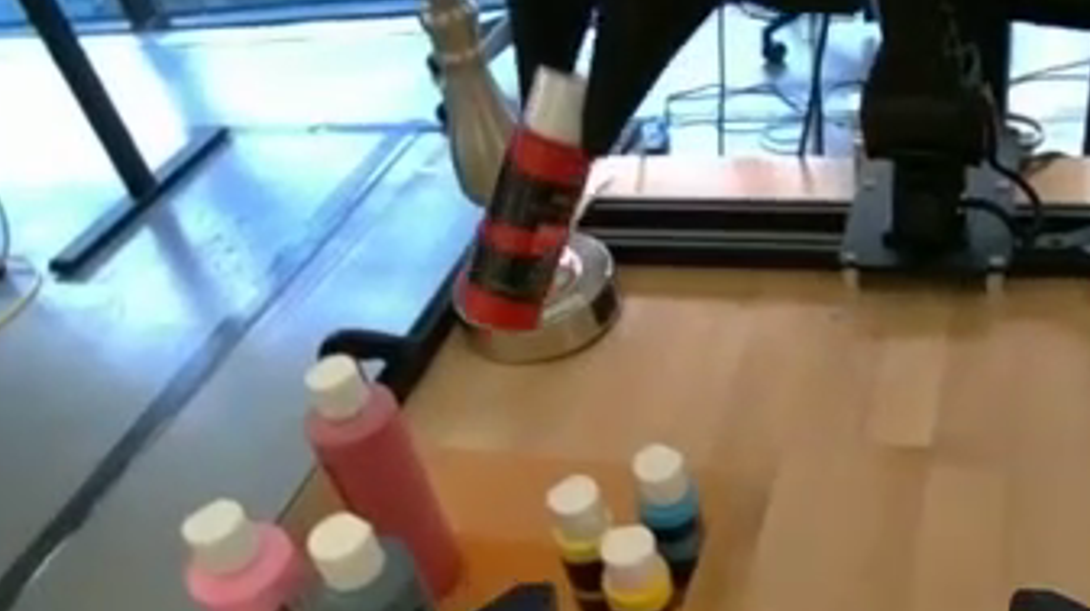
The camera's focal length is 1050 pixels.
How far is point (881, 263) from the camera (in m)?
0.794
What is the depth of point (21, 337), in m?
2.565
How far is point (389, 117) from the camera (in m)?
3.192
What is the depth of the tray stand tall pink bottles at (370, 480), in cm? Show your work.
Real span ≈ 4.6 cm
Endpoints: (339, 494), (420, 460)
Apparent span = √((420 - 339)² + (494 - 460)²) = 88 px
Distance = focal length · real span / apparent span = 1050 · 4.6 / 88 = 54.9 cm
